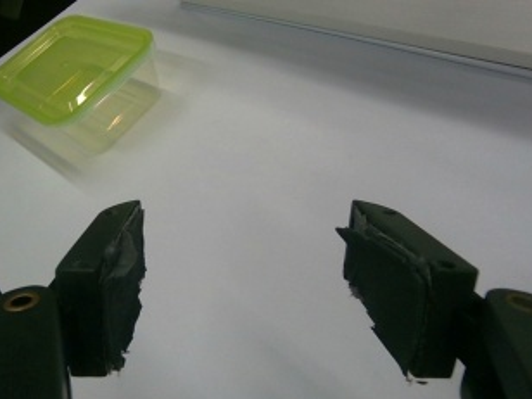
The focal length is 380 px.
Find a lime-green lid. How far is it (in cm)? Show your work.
Pixel: (73, 64)
Opposite edges: (17, 108), (123, 25)
Span in pixels = sqrt((123 - 17)**2 + (108 - 25)**2) = 135 px
Physical span ~ 11.1 cm
Depth = focal length * physical span / span in pixels = 380 * 11.1 / 135 = 31.2 cm
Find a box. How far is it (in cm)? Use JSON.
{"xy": [85, 97], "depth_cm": 27.7}
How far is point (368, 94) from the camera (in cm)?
25.3
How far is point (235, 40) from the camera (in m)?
0.335
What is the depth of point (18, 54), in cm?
35.0
